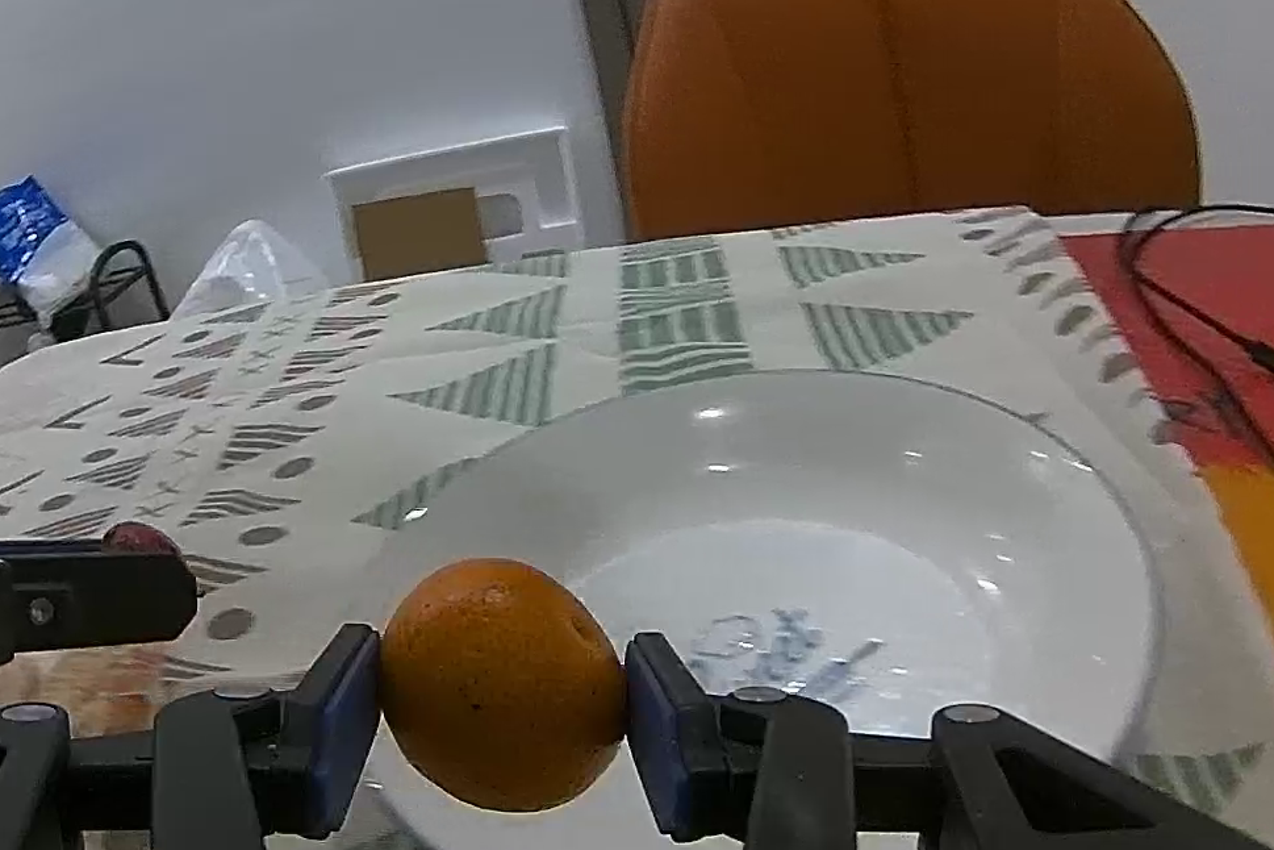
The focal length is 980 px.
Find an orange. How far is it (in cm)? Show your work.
Pixel: (497, 675)
Edges: (428, 778), (574, 596)
Apparent span = sqrt((574 - 428)**2 + (778 - 596)**2) = 233 px
Physical span ~ 3.1 cm
Depth = focal length * physical span / apparent span = 980 * 3.1 / 233 = 13.0 cm
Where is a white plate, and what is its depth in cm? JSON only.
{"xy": [790, 521], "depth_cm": 29.2}
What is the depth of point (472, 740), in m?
0.120
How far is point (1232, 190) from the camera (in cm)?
101.8
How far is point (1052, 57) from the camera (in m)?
0.663
